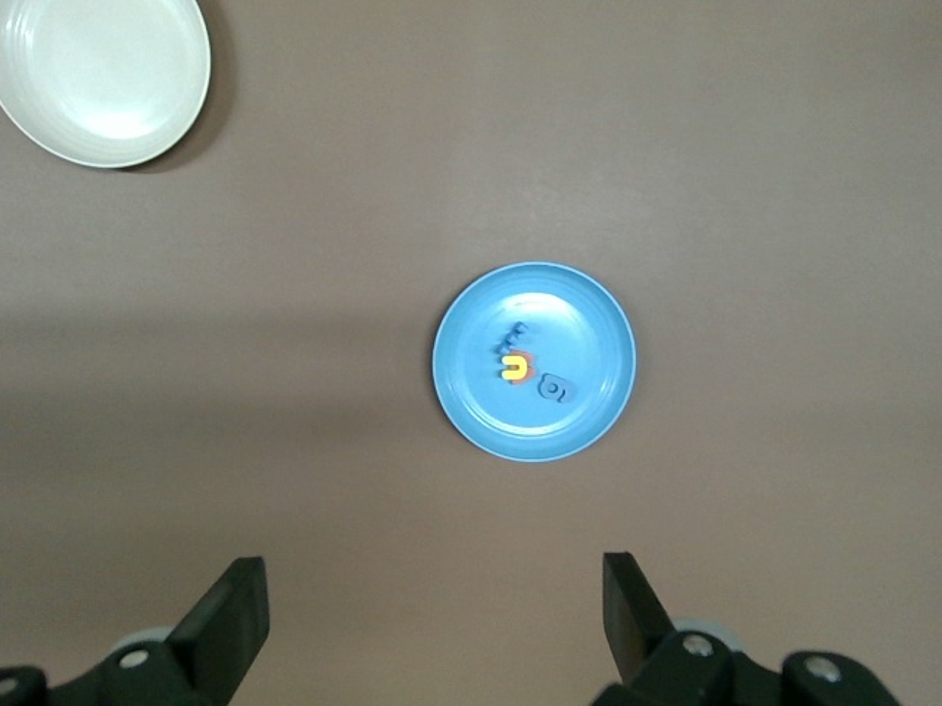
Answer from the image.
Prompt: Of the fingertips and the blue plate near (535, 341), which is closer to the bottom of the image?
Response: the fingertips

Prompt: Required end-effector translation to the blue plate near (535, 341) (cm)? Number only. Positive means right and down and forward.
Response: (7.5, -2.6, 40.9)

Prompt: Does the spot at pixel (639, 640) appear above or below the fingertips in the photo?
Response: below

